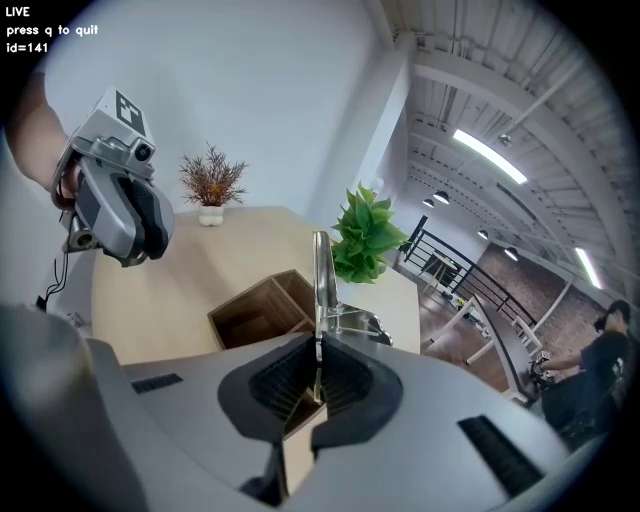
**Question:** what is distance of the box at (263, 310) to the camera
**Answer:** 27.4 cm

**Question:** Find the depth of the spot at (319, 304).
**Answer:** 11.4 cm

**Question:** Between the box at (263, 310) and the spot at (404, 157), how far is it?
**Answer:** 473.5 cm

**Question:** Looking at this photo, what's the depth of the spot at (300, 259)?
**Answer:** 53.6 cm

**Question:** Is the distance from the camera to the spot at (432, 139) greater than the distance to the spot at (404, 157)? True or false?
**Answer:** False

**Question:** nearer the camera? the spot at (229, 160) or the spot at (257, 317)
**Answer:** The spot at (257, 317)

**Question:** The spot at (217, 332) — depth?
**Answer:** 17.3 cm

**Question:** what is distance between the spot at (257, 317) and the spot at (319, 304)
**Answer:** 21.6 cm

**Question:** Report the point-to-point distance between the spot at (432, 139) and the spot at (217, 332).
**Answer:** 393.3 cm

